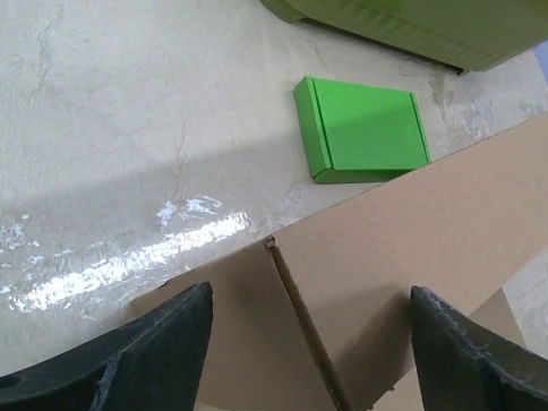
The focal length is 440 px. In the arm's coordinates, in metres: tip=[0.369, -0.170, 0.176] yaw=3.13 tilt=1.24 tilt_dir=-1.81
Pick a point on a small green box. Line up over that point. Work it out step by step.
Small green box: at (362, 131)
Spot straight below the gripper: (309, 293)
Offset right in the picture: about 0.134 m
Offset up in the picture: about 0.173 m
Picture right, in the arm's axes = (cos(yaw), sin(yaw)) = (cos(3.13), sin(3.13)) = (-1.000, 0.012)
Picture up, in the arm's axes = (-sin(yaw), cos(yaw)) = (-0.012, -1.000)
Move = offset right * picture right + offset up * picture up = 0.134 * (-1.000, 0.012) + 0.173 * (-0.012, -1.000) = (-0.136, -0.171) m
New position = tip + move = (0.369, -0.170) + (-0.136, -0.171) = (0.233, -0.341) m
Length of the move = sqrt((-0.136)^2 + (-0.171)^2) = 0.218 m
Lined up before moving (within 0.02 m)? 0.218 >= 0.02, so no
